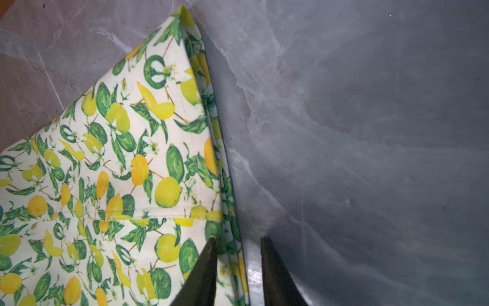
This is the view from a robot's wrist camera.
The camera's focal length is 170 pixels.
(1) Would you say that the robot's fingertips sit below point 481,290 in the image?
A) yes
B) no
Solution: B
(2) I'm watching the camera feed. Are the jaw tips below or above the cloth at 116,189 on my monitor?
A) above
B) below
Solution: B
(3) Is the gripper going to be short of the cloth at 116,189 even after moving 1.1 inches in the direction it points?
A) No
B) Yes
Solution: B
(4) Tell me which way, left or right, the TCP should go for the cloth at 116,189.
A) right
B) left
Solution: B
